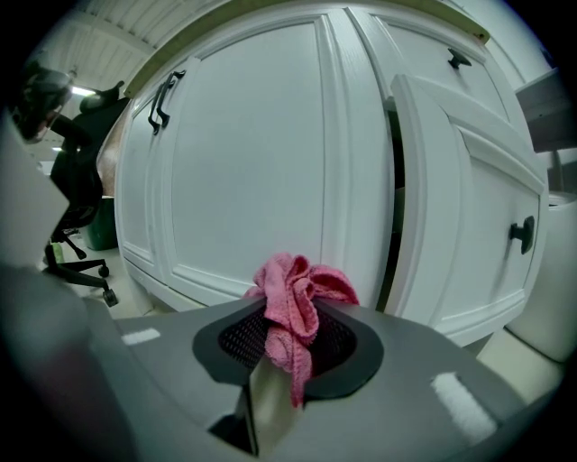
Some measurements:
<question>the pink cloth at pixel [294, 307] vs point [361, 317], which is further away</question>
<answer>The pink cloth at pixel [294, 307]</answer>
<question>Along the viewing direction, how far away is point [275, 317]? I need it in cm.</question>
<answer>Around 8 cm</answer>
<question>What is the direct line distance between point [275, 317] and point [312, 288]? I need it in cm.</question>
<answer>Around 3 cm</answer>
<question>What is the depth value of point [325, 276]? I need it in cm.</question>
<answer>Around 10 cm</answer>
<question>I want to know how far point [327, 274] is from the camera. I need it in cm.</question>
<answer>Around 10 cm</answer>
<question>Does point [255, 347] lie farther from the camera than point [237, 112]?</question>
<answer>No</answer>
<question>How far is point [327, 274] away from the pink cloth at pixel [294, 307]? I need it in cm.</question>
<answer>Around 4 cm</answer>
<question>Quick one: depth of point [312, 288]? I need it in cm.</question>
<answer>Around 10 cm</answer>
